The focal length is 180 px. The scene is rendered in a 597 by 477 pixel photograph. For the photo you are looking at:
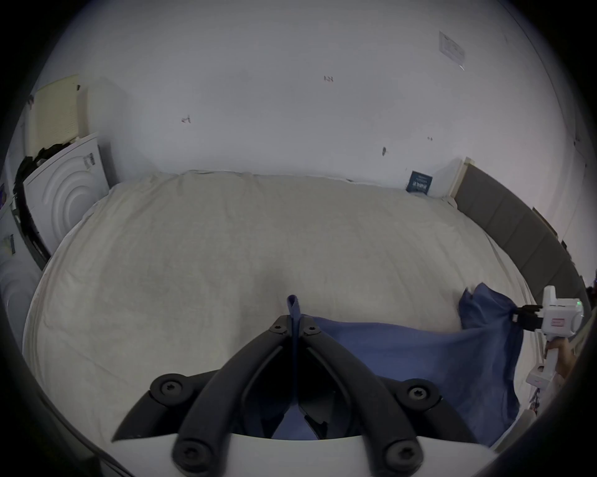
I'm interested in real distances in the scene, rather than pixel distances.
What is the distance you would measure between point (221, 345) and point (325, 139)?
85.2cm

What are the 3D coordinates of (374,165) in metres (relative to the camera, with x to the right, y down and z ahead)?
(0.399, -0.389, 0.826)

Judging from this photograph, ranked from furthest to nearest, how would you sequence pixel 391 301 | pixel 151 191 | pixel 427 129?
pixel 427 129 → pixel 151 191 → pixel 391 301

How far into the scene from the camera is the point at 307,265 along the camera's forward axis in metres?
0.374

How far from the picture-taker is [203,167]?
786 mm

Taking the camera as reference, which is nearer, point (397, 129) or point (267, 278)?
point (267, 278)

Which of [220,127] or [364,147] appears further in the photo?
[364,147]

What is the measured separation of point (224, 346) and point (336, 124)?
0.887 m

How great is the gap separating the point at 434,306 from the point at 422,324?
0.068 metres

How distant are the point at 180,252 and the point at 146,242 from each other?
12.8 cm

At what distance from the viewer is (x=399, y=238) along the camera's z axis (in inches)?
19.46

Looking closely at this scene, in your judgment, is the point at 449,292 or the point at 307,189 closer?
the point at 449,292

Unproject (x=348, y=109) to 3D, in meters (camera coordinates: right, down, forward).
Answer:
(0.225, -0.590, 0.644)

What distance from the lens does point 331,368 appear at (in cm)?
5.8

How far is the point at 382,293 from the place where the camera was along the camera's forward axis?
33.7 cm

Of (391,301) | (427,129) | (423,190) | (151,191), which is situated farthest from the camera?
(423,190)

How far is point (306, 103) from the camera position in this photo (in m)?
0.627

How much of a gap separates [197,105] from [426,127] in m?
1.162

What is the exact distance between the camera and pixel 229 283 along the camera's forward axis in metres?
0.315

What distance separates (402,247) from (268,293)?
39.4 cm

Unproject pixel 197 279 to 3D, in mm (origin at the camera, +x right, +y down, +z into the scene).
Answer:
(-202, 79, 311)

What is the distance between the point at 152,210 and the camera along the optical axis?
460 mm

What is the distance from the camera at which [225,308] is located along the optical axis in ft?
0.906
